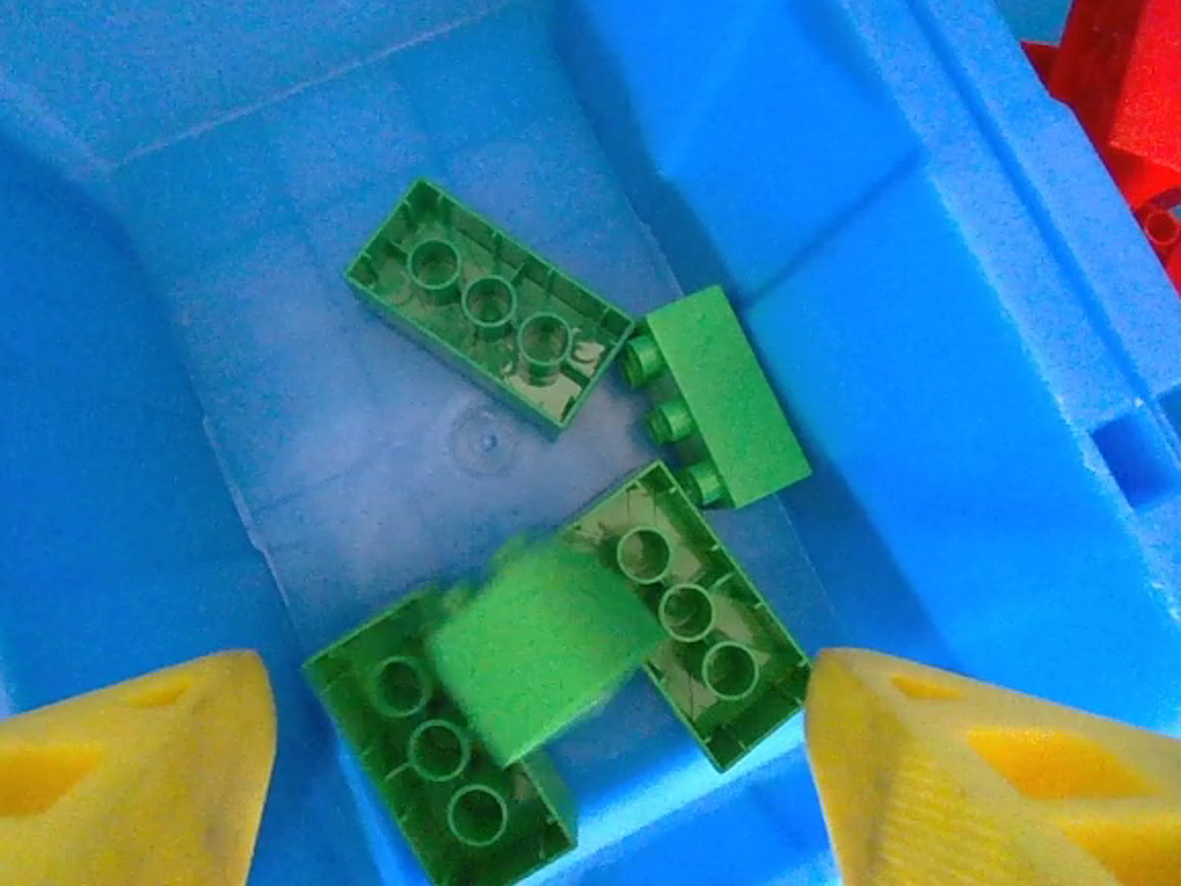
<question>Estimate the green brick at (450, 279)'s real width, not how big it looks in the image. Use a full sentence.</question>
<answer>The green brick at (450, 279) has a width of 3.2 centimetres.</answer>
<question>I'm curious how long the green brick at (450, 279) is. Use a full sentence.</question>
<answer>End to end, the green brick at (450, 279) spans about 6.2 centimetres.</answer>
<question>Along the viewing direction, how far away is the green brick at (450, 279)? Use a full sentence.</question>
<answer>The range from the camera to the green brick at (450, 279) is 18.8 centimetres.</answer>
